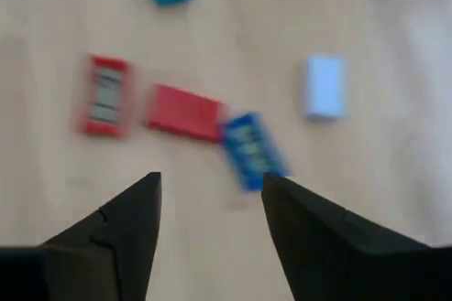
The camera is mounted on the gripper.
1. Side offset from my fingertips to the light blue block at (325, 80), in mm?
Right: 120 mm.
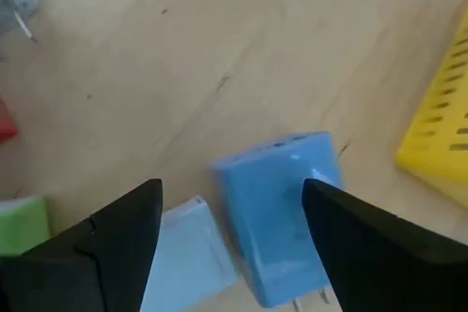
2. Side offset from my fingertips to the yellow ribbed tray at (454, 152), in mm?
Right: 85 mm.
